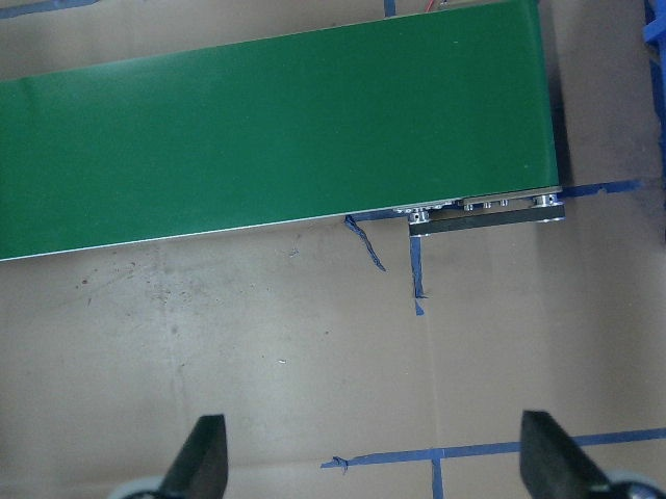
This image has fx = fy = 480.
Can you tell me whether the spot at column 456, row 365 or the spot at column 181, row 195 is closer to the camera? the spot at column 181, row 195
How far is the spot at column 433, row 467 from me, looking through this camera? 474 millimeters
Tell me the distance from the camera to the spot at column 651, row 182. 451 millimeters
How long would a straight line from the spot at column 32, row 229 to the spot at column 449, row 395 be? 406 millimeters
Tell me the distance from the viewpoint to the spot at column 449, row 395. 471 millimeters
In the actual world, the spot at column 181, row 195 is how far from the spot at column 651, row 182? 428 millimeters
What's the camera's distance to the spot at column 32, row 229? 412 millimeters
